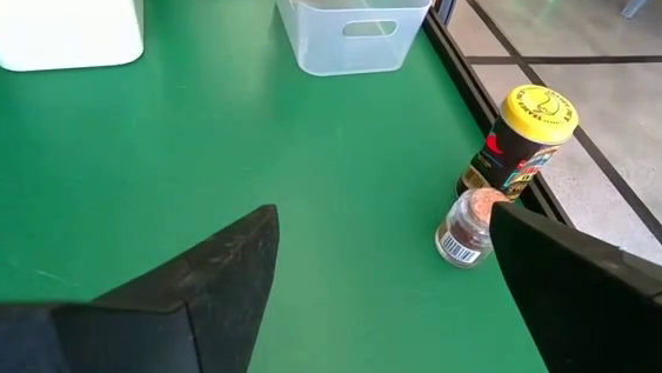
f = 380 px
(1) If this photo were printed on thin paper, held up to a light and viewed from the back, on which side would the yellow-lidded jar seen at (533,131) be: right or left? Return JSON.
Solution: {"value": "left"}
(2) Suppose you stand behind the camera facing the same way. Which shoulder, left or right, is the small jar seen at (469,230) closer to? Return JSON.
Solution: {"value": "right"}
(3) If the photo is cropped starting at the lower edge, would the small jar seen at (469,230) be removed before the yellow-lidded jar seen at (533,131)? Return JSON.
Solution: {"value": "yes"}
